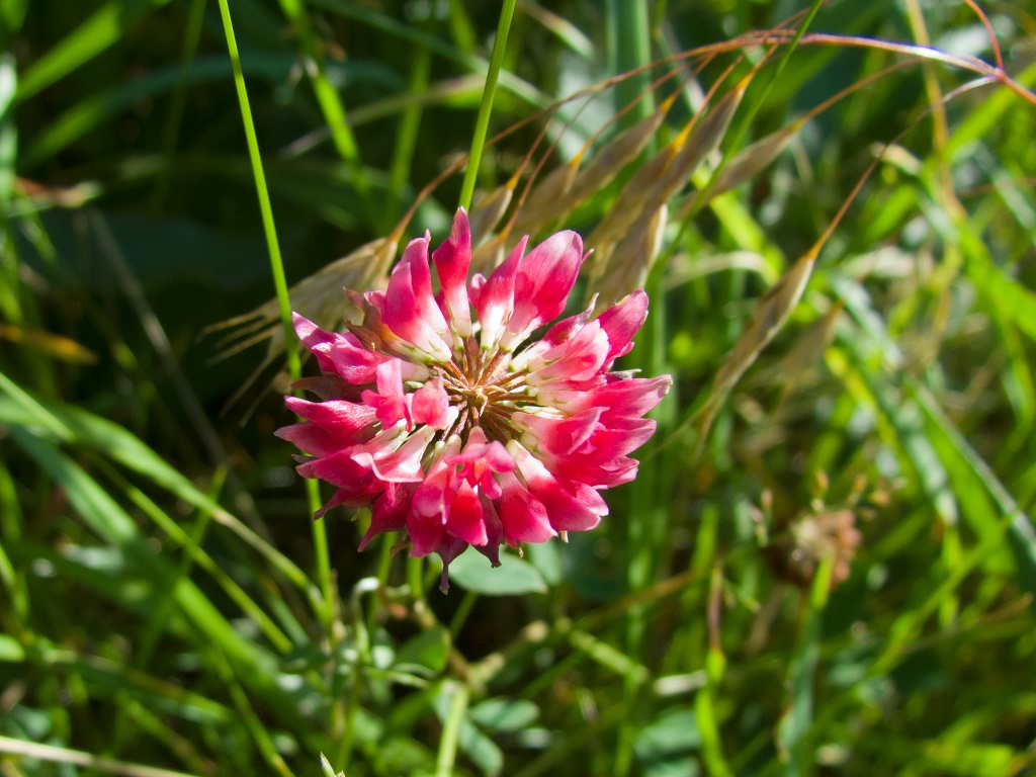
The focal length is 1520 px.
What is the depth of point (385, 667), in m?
0.11
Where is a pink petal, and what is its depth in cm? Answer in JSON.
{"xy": [608, 396], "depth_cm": 9.5}
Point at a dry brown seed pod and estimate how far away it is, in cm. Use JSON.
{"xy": [760, 334], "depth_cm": 11.1}
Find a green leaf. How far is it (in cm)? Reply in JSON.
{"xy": [497, 576], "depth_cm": 11.7}
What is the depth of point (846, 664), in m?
0.15
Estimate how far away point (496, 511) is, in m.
0.10
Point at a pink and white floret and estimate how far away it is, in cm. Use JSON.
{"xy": [476, 402], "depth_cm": 9.8}
